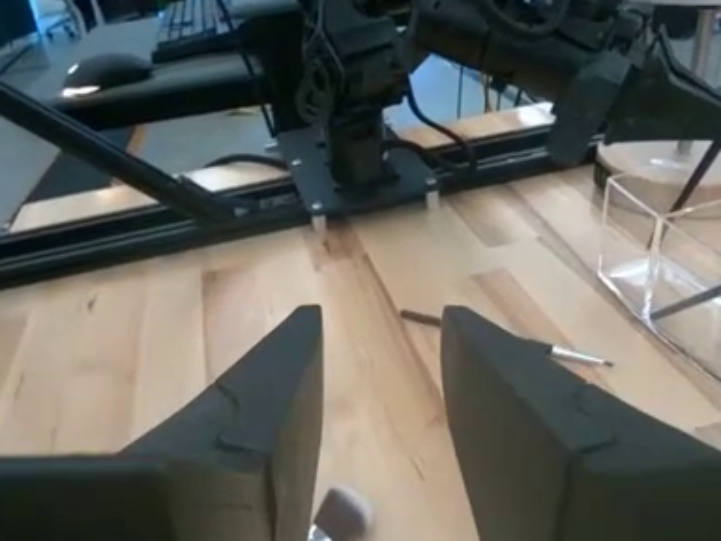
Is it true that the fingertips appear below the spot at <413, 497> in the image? no
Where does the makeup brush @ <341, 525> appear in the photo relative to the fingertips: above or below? below
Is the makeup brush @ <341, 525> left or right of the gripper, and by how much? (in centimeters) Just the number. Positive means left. 0.5
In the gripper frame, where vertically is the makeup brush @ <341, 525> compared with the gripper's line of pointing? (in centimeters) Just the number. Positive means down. 17.9
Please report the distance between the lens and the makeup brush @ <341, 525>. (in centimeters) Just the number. 28.9
